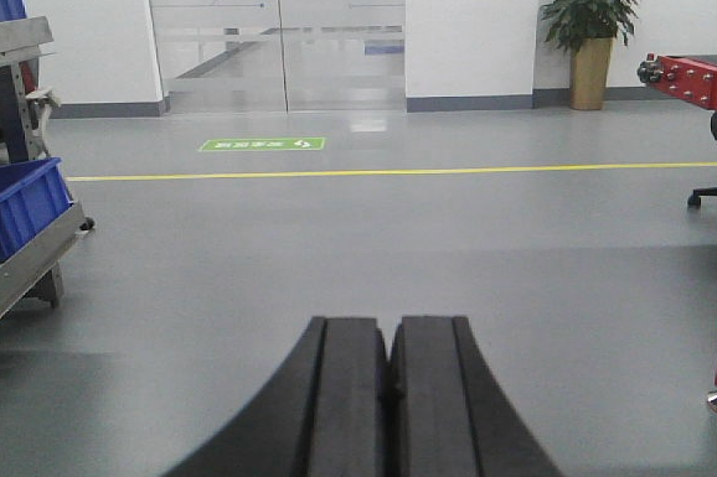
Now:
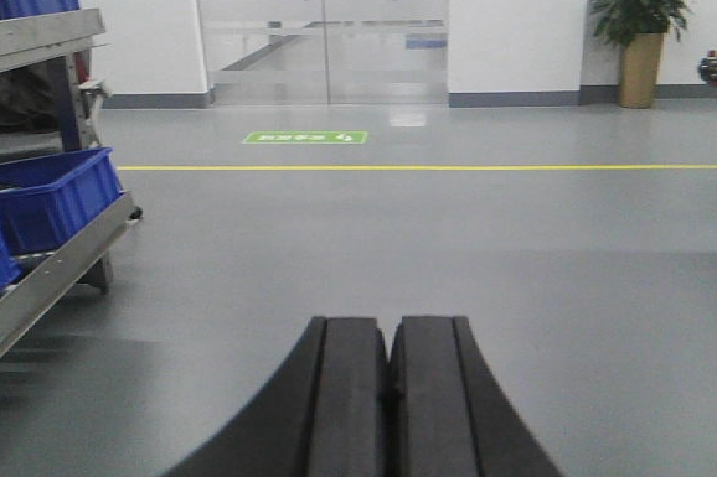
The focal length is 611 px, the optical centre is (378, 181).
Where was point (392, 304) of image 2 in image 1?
[356, 306]
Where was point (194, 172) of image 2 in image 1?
[149, 181]
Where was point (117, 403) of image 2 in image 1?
[70, 416]
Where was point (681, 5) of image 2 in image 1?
[628, 10]
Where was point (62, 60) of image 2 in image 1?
[8, 69]
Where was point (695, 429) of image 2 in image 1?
[640, 417]
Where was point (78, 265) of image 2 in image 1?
[26, 279]
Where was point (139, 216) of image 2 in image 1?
[90, 227]
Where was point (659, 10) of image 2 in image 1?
[607, 15]
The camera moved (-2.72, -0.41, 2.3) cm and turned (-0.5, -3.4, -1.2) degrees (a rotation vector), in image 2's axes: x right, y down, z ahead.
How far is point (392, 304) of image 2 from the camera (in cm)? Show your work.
In image 1: (356, 306)
Lens distortion: small
Without the rotation = (356, 306) rotated by (0.5, 3.4, 1.2) degrees = (390, 300)
Disparity in y = 300 - 304 = -4 px, too small to triangulate
Estimated depth ≈ 188.4 cm
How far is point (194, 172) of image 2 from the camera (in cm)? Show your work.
In image 1: (149, 181)
Lens distortion: small
Without the rotation = (149, 181) rotated by (0.5, 3.4, 1.2) degrees = (190, 171)
Disparity in x = 190 - 194 = -4 px, too small to triangulate
Estimated depth ≈ 310.6 cm
